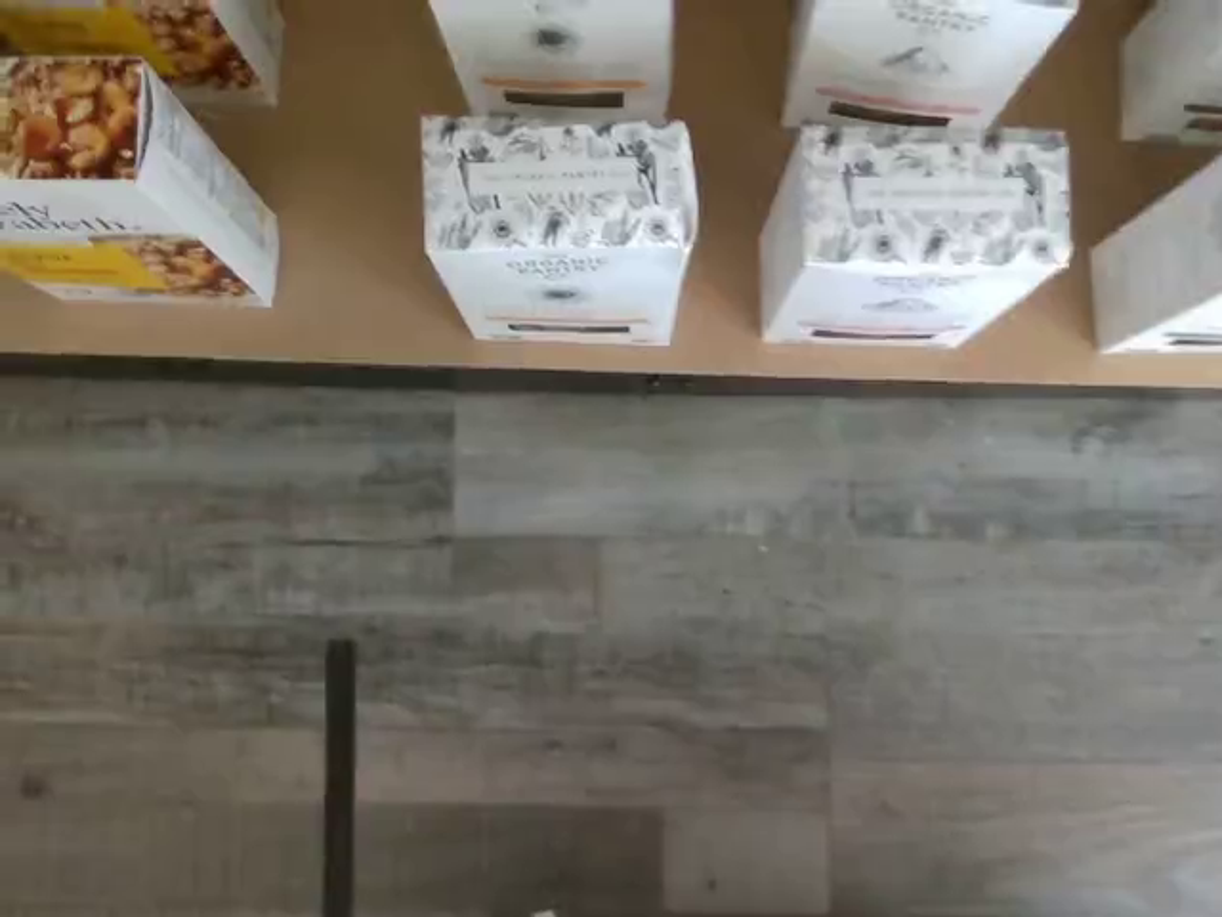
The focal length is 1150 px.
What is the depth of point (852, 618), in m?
0.755
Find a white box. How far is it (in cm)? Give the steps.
Location: (558, 228)
Endpoints: (426, 228), (695, 234)
Span in pixels = √((695 - 426)² + (234 - 228)²) = 269 px
True span ≈ 12.3 cm
Distance from the camera = focal length · true span / span in pixels = 1150 · 12.3 / 269 = 52.6 cm
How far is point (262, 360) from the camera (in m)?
0.705
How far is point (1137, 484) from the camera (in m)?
0.766
